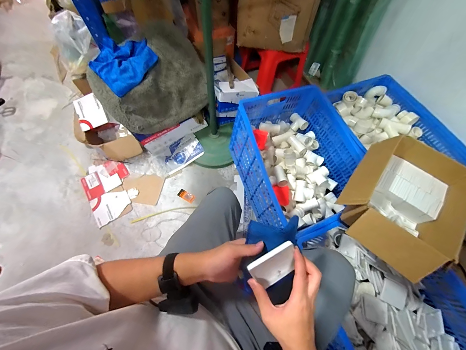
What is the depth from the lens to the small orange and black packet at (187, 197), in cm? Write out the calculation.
Opposite edges: (178, 191), (193, 200)
Actual size across the view ≈ 10.9 cm
Size in pixels = √((193 − 178)² + (200 − 191)²) = 17 px
Focal length ≈ 200 px
Distance = focal length × actual size ÷ size in pixels = 200 × 10.9 ÷ 17 = 128.2 cm
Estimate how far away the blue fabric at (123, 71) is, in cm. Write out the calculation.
Opposite edges: (102, 80), (145, 39)
Actual size across the view ≈ 30.1 cm
Size in pixels = √((145 − 102)² + (80 − 39)²) = 59 px
Distance = focal length × actual size ÷ size in pixels = 200 × 30.1 ÷ 59 = 102.0 cm
